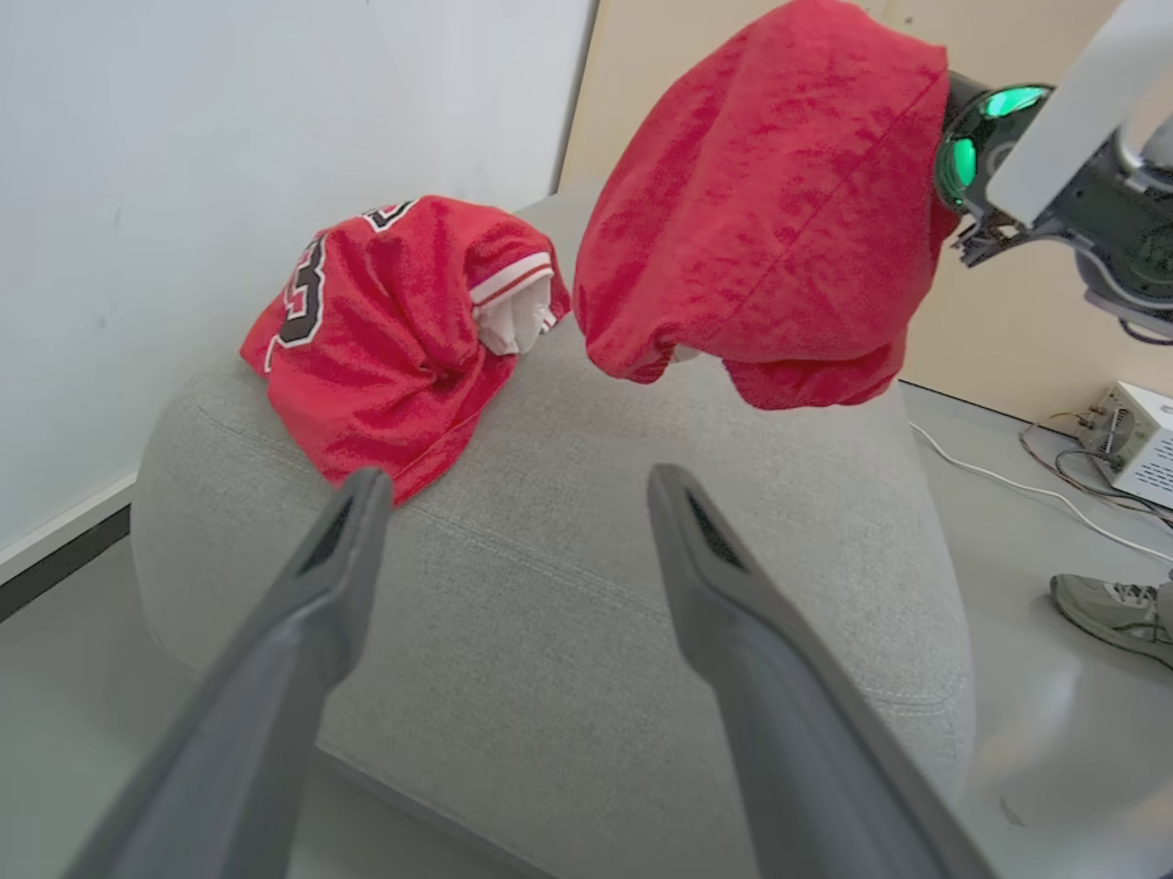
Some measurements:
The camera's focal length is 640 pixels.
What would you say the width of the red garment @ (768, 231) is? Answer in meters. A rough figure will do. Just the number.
0.13

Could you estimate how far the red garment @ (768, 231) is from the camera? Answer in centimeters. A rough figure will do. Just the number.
23

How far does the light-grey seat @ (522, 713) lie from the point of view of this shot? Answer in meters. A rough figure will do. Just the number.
0.35

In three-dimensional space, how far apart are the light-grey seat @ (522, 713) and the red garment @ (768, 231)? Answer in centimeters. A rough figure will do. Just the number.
27

